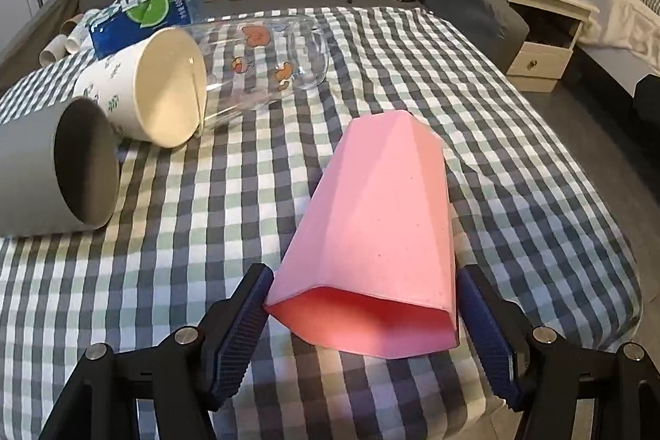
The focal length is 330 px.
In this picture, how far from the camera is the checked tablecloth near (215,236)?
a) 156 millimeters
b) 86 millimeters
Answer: a) 156 millimeters
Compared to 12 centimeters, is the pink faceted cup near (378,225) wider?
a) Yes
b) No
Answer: b) No
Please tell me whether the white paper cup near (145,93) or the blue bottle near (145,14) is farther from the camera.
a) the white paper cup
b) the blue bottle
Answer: b) the blue bottle
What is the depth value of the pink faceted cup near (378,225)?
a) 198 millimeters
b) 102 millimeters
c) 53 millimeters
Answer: b) 102 millimeters
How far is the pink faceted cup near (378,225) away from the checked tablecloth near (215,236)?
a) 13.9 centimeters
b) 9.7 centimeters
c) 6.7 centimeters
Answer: b) 9.7 centimeters
